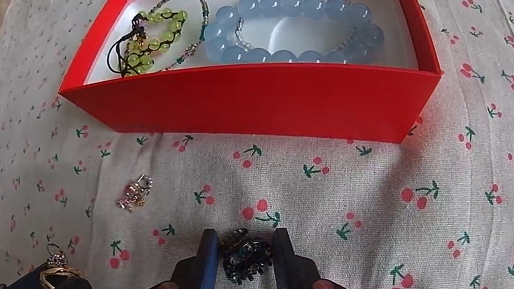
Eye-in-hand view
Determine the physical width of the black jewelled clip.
24 mm
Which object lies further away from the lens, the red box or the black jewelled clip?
The black jewelled clip
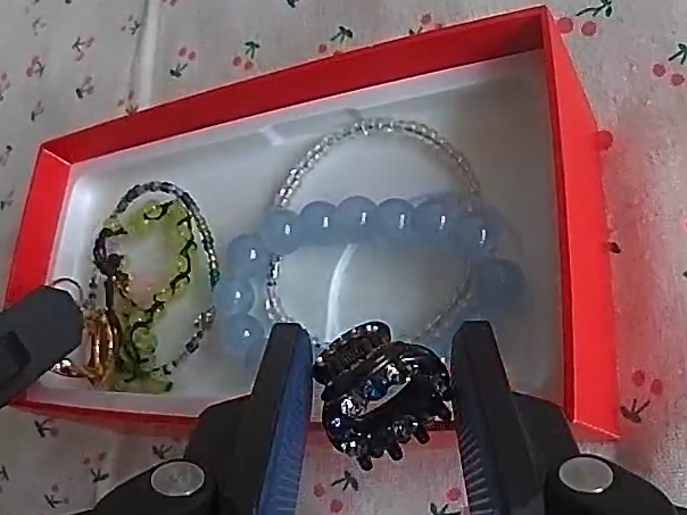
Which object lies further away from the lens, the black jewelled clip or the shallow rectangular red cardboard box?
The shallow rectangular red cardboard box
